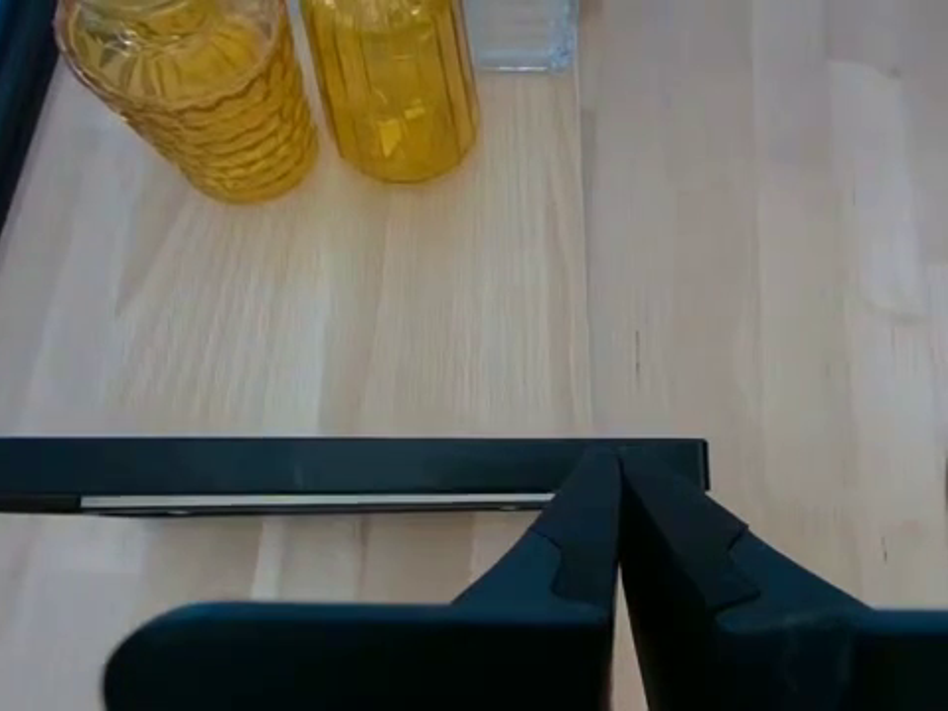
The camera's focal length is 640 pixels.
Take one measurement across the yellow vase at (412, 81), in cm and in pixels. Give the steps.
True span ≈ 5.5 cm
Opposite edges: (322, 97), (471, 71)
Span in pixels = √((471 - 322)² + (97 - 71)²) = 151 px
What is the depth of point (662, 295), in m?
0.334
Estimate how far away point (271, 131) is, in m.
0.233
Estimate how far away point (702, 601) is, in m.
0.061
